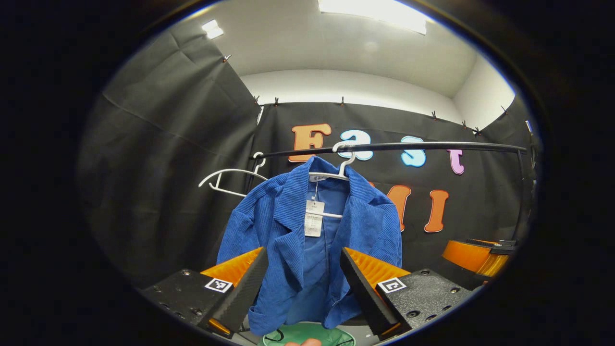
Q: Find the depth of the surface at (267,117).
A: 1.144 metres or so.
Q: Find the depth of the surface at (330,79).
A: 1.899 metres or so.
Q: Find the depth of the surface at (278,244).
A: 0.250 metres or so.
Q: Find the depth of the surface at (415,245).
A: 0.655 metres or so.
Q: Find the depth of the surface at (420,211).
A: 0.715 metres or so.
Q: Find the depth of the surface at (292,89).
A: 1.921 metres or so.
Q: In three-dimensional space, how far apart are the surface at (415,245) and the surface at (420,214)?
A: Close to 0.221 metres.
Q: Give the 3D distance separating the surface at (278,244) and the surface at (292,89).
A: Best guess: 2.294 metres.
